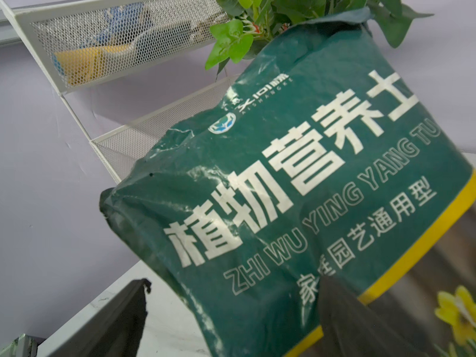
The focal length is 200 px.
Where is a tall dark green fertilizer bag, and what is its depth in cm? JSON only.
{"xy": [307, 197], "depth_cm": 9.5}
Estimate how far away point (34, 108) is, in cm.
30.0
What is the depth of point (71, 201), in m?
0.354
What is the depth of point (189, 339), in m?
0.266
